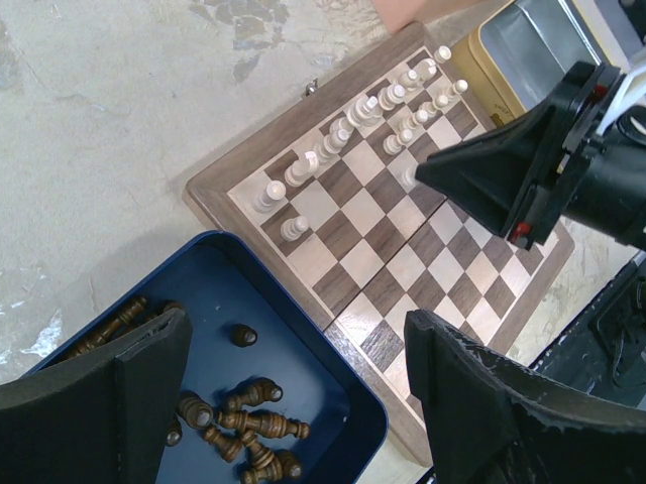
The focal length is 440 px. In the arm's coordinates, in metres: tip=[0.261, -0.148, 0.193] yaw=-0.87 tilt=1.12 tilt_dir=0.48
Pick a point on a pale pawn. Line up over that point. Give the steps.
Pale pawn: at (273, 194)
Spot straight below the gripper: (209, 335)
Offset right in the image ≈ 0.024 m
Offset up in the image ≈ 0.089 m
Image right, in the arm's axes = (cos(yaw), sin(yaw)) = (cos(-0.87), sin(-0.87)) = (0.645, -0.764)
Image up, in the arm's axes = (-sin(yaw), cos(yaw)) = (0.764, 0.645)
Move = offset right * image right + offset up * image up = 0.024 * (0.645, -0.764) + 0.089 * (0.764, 0.645) = (0.083, 0.039) m
Target = tip + move = (0.261, -0.148) + (0.083, 0.039) = (0.344, -0.109) m
Distance to move = sqrt(0.083^2 + 0.039^2) = 0.092 m
Lined up before moving (within 0.02 m)? 0.092 >= 0.02, so no
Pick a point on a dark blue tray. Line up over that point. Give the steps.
Dark blue tray: at (213, 276)
Spot straight below the gripper: (209, 335)
Offset right in the image ≈ -0.001 m
Offset up in the image ≈ 0.041 m
Image right, in the arm's axes = (cos(yaw), sin(yaw)) = (cos(-0.87), sin(-0.87)) = (0.645, -0.764)
Image up, in the arm's axes = (-sin(yaw), cos(yaw)) = (0.764, 0.645)
Move = offset right * image right + offset up * image up = -0.001 * (0.645, -0.764) + 0.041 * (0.764, 0.645) = (0.031, 0.027) m
Target = tip + move = (0.261, -0.148) + (0.031, 0.027) = (0.292, -0.121) m
Distance to move = sqrt(0.031^2 + 0.027^2) = 0.041 m
Lined up before moving (within 0.02 m)? 0.041 >= 0.02, so no
